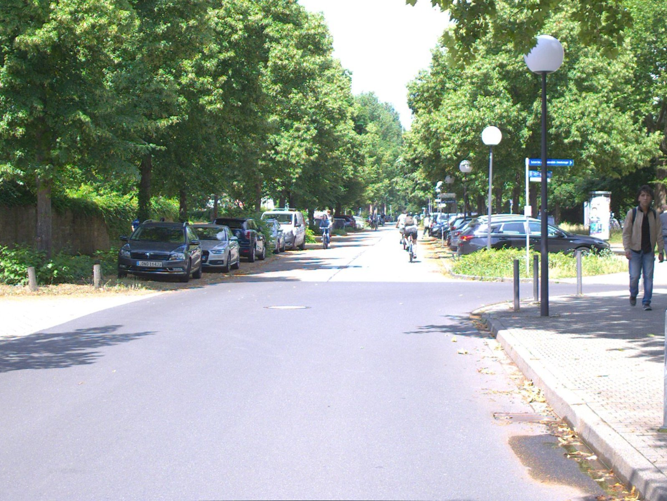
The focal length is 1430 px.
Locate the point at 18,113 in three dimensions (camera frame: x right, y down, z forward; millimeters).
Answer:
(-6456, -2789, 29176)

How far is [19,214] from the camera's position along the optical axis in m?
41.6

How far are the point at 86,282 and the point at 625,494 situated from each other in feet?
80.3

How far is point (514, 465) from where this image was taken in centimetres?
921

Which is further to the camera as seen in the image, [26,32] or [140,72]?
[140,72]

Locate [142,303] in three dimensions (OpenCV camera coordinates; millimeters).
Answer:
(-3415, 938, 25452)

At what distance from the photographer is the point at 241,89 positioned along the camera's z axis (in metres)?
40.5

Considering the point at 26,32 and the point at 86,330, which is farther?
the point at 26,32

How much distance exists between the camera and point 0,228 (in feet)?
130

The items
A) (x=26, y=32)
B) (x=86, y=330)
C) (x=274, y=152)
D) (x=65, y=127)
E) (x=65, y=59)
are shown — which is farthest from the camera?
(x=274, y=152)

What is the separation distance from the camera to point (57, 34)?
90.9 ft

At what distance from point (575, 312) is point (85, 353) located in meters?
8.08

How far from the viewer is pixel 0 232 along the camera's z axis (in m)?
39.7

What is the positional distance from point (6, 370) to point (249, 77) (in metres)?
26.3

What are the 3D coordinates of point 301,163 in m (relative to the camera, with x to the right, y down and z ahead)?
(-1.66, -4.43, 73.15)

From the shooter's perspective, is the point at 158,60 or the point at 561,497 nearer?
the point at 561,497

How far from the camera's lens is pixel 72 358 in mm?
15878

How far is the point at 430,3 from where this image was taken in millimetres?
16368

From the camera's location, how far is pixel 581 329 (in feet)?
59.0

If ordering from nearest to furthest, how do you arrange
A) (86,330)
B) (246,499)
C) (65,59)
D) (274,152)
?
(246,499) < (86,330) < (65,59) < (274,152)

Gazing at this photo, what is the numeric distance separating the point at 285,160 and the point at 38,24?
136 feet

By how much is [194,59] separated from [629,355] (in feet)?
71.2

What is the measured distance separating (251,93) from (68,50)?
1080 centimetres
